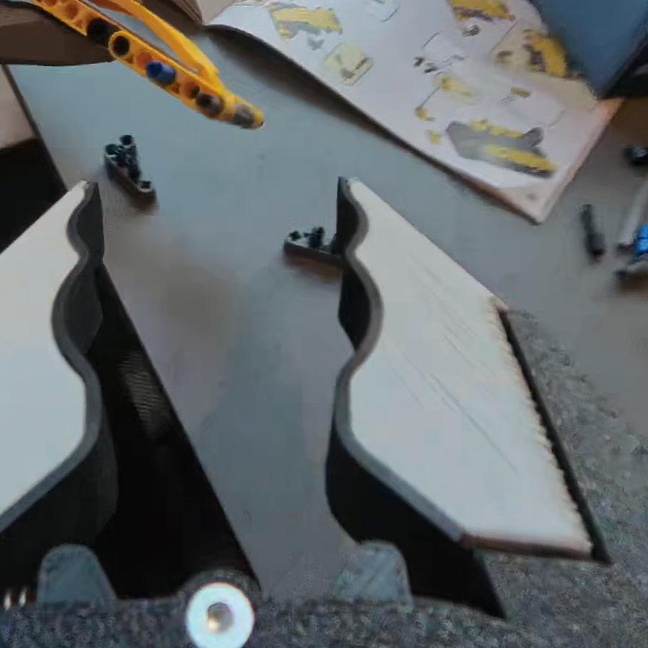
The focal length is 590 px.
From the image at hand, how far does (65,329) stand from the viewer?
85 mm

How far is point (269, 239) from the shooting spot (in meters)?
0.232

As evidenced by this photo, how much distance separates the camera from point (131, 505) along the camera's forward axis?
29.3 cm

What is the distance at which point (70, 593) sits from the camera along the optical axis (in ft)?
0.187

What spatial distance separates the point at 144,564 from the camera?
271 mm

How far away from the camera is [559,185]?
0.864ft

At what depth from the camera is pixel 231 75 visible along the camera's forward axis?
26.3 centimetres

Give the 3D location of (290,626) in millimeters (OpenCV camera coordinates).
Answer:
(-4, 26, 55)

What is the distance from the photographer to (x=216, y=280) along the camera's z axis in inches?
8.69

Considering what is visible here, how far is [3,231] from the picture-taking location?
0.342m
